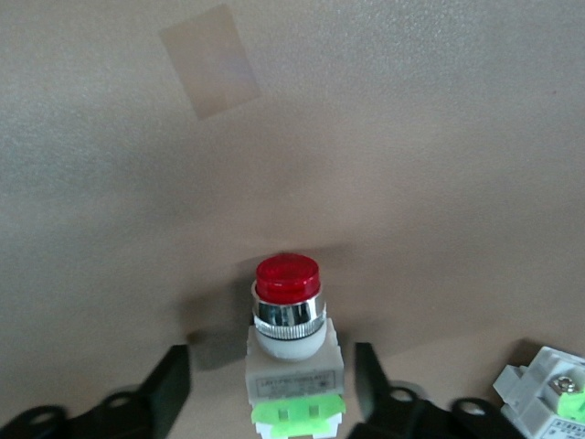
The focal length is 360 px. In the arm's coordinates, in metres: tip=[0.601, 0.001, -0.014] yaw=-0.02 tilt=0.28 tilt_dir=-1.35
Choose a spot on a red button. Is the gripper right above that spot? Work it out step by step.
Red button: pixel (288, 353)
Spot straight below the gripper: (273, 357)
Error right in the picture ~ 0.007 m
Error up in the picture ~ 0.023 m
Picture right, in the arm's axes = (cos(yaw), sin(yaw)) = (cos(-0.02), sin(-0.02)) = (1.000, -0.020)
Picture up, in the arm's axes = (-sin(yaw), cos(yaw)) = (0.020, 1.000)
Move = error right * picture right + error up * picture up = 0.007 * (1.000, -0.020) + 0.023 * (0.020, 1.000) = (0.007, 0.023) m
Target = tip + move = (0.601, 0.001) + (0.007, 0.023) = (0.608, 0.024) m
Distance to move = sqrt(0.007**2 + 0.023**2) = 0.024 m
Lined up (within 0.02 m)? 0.024 >= 0.02, so no
